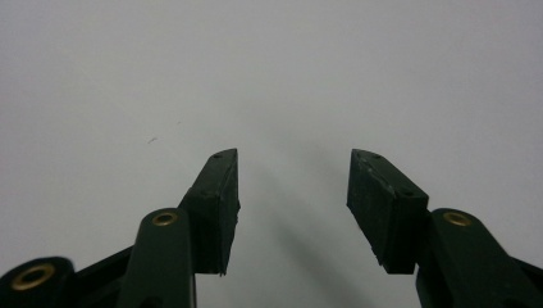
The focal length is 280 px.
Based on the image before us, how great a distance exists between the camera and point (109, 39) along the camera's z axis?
212 mm

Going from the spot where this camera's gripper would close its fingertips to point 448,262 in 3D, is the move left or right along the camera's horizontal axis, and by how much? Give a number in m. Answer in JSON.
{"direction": "right", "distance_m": 0.028}

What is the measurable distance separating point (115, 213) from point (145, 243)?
105 mm

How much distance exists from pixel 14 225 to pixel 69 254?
38mm

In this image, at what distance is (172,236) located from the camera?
0.207ft

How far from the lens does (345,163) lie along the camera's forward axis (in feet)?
0.524

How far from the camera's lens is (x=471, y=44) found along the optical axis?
0.202 metres

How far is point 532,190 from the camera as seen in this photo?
15.0 centimetres

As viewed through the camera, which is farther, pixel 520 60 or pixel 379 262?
pixel 520 60

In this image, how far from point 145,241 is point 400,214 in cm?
6.2

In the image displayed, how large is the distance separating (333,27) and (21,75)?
23.0cm

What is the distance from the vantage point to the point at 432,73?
19.0 cm

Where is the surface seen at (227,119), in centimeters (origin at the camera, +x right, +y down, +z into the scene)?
(-2.7, -2.1, 17.5)

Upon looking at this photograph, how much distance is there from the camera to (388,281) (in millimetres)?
131

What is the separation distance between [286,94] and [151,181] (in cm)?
9.8

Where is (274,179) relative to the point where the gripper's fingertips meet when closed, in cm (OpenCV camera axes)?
(-0.7, 0.8, 4.4)

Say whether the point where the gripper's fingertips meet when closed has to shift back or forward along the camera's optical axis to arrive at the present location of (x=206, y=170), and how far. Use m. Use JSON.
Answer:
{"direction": "back", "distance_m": 0.026}

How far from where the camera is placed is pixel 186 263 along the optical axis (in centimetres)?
5.6

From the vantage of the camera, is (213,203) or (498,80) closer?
(213,203)

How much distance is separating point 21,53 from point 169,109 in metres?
0.132

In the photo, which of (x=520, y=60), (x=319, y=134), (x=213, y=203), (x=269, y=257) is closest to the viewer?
(x=213, y=203)

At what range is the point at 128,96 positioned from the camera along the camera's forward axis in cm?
18.5

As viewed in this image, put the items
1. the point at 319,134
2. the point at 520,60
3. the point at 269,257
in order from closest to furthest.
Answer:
the point at 269,257, the point at 319,134, the point at 520,60

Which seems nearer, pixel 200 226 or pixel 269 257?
pixel 200 226

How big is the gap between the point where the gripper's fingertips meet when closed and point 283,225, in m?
0.044

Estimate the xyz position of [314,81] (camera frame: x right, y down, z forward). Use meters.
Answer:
(0.029, -0.049, 0.188)

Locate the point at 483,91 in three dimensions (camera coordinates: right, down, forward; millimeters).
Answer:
(140, -41, 182)
